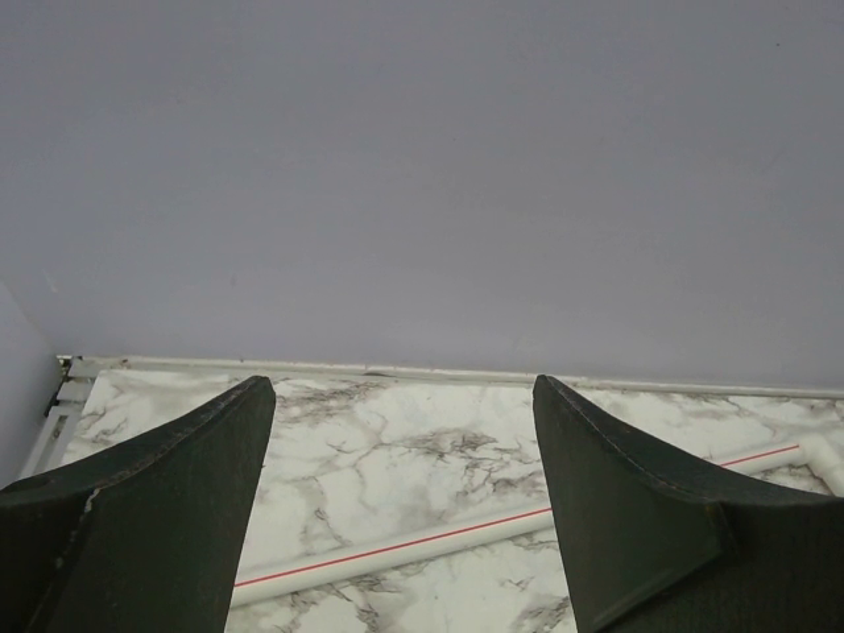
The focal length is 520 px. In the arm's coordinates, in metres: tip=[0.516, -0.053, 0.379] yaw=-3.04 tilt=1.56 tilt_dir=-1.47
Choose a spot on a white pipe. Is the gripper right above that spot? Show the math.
White pipe: at (344, 563)
Going straight down, the gripper lands at: (352, 624)
Gap right in the image: about -0.010 m
Gap up in the image: about 0.045 m
Image right, in the arm's axes = (cos(yaw), sin(yaw)) = (cos(-3.04), sin(-3.04)) = (-0.995, -0.101)
Image up, in the arm's axes = (-sin(yaw), cos(yaw)) = (0.101, -0.995)
Move = gap right * image right + gap up * image up = -0.010 * (-0.995, -0.101) + 0.045 * (0.101, -0.995) = (0.014, -0.044) m
Target = tip + move = (0.516, -0.053) + (0.014, -0.044) = (0.530, -0.097) m
Length of the move = sqrt(0.014^2 + (-0.044)^2) = 0.046 m
Lined up (within 0.02 m)? 0.046 >= 0.02, so no
